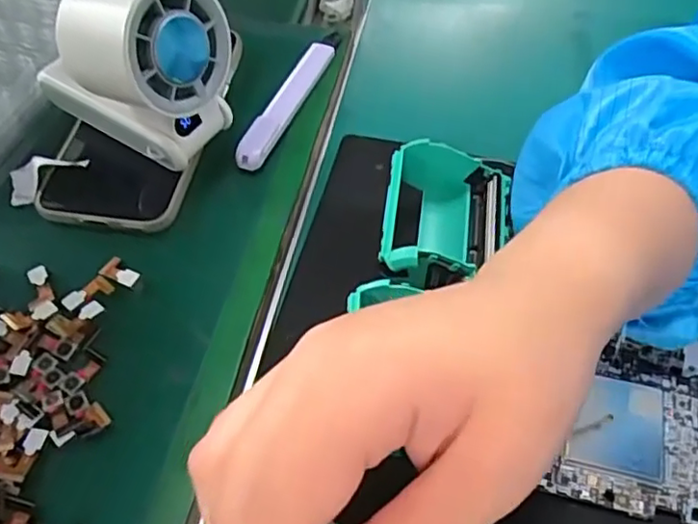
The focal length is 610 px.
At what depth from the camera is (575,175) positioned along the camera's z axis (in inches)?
9.77

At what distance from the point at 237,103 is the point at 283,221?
0.085 meters

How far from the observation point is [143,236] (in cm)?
31.7

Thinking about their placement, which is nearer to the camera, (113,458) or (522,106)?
(113,458)

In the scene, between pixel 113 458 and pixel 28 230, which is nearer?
pixel 113 458

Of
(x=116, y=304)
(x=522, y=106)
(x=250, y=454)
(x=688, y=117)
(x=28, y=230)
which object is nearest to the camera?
(x=250, y=454)

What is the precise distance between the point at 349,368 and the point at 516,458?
1.88 inches

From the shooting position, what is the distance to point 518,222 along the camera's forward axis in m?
0.286

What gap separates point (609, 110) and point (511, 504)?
180 mm

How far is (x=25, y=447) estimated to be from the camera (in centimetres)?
25.5

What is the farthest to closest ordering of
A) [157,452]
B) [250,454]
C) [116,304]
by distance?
[116,304]
[157,452]
[250,454]

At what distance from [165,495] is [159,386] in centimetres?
4.7

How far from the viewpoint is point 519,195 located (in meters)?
0.285

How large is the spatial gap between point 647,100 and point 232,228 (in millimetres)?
203

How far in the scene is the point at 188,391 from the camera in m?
0.272

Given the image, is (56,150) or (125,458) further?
(56,150)

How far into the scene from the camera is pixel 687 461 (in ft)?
0.848

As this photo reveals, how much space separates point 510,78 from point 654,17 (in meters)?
0.262

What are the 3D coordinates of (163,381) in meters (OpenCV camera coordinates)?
(-0.083, 0.054, 0.274)

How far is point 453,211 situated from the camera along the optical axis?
32.2 centimetres

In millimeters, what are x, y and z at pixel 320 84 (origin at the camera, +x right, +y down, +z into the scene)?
(-18, -113, 389)

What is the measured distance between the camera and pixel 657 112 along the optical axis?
0.240 m

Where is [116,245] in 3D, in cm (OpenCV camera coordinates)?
(-11.9, -0.9, 31.5)
